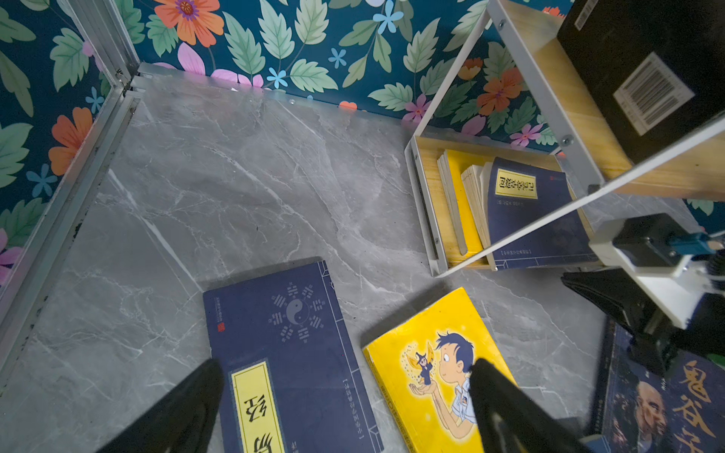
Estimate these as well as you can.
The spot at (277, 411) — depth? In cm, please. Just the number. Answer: 22.5
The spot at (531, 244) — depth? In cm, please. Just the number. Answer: 32.3
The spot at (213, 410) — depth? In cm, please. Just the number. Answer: 8.7
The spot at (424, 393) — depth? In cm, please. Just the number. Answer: 26.6
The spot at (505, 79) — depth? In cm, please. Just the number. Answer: 42.5
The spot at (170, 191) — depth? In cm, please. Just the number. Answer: 29.8
